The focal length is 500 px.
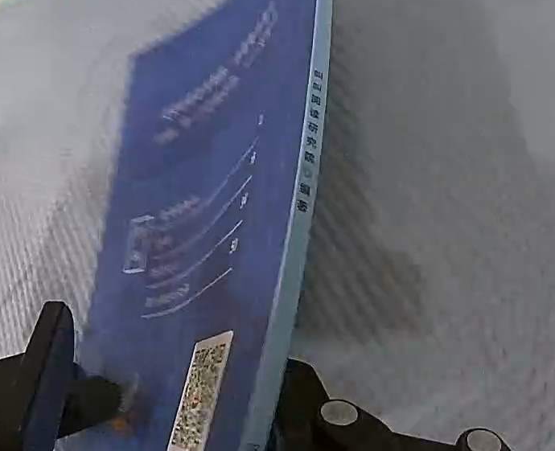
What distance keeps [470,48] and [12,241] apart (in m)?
0.272

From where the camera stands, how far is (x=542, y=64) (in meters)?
0.164

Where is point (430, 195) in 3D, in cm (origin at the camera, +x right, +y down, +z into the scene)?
(5.6, -1.0, 17.3)

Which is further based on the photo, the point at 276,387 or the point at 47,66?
the point at 47,66

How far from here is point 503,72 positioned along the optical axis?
17.2 cm

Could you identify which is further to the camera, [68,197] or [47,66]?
[47,66]

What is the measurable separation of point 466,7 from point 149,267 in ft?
0.582

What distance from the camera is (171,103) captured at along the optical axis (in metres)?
0.244

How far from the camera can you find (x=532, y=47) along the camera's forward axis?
168 millimetres

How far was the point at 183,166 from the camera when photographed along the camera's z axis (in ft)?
0.734

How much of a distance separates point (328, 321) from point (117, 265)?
0.107m

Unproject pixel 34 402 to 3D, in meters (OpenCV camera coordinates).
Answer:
(-0.042, 0.033, 0.078)

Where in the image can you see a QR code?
(200,391)

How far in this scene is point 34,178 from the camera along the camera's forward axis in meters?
0.285

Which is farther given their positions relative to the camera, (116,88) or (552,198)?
(116,88)

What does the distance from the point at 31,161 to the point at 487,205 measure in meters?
0.268

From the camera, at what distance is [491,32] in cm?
17.8

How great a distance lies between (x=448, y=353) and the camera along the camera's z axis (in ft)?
0.505
